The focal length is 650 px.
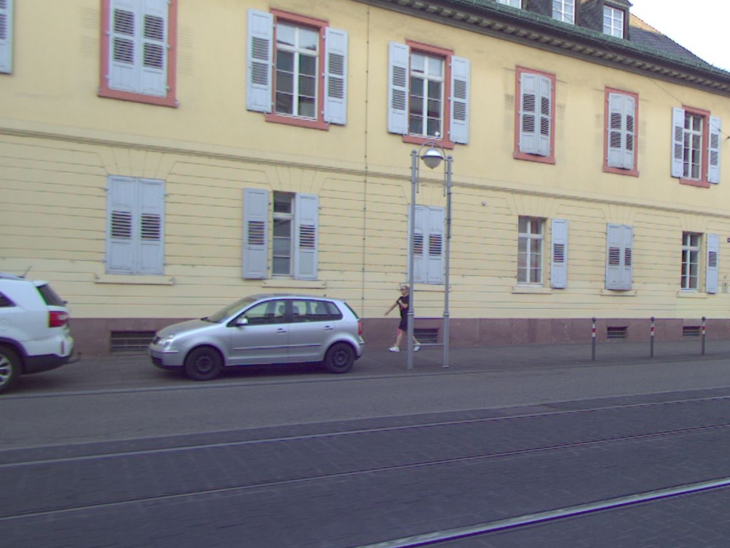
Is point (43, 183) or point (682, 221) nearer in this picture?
point (43, 183)

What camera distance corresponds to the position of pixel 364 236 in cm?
1686

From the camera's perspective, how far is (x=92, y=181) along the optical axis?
14.7m

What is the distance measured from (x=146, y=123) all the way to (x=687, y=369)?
41.1 feet

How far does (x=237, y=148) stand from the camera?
15.7 m

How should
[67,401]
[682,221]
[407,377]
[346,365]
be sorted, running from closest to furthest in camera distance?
[67,401] < [407,377] < [346,365] < [682,221]

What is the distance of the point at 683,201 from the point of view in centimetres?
2114

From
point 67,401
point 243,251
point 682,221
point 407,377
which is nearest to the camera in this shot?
point 67,401

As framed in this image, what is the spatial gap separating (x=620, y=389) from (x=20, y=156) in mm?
12350

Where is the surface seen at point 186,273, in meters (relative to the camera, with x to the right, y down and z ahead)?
(-3.92, 0.01, 15.32)

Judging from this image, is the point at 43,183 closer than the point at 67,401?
No

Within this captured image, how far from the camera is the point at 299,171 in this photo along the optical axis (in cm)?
1625

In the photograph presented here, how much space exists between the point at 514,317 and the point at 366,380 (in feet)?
28.3

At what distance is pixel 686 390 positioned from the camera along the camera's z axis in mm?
8978

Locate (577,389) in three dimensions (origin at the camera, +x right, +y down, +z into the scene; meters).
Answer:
(3.36, 1.76, 9.84)

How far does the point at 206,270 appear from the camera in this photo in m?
15.5

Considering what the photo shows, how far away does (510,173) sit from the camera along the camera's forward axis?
18.5 m

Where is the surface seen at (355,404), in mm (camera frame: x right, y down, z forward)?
(-110, 1667, 8688)

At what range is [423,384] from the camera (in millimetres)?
10529

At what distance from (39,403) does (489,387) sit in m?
6.32

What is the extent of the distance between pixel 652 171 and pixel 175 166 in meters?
14.8

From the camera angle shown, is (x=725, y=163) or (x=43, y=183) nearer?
(x=43, y=183)

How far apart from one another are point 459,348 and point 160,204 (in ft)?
24.7
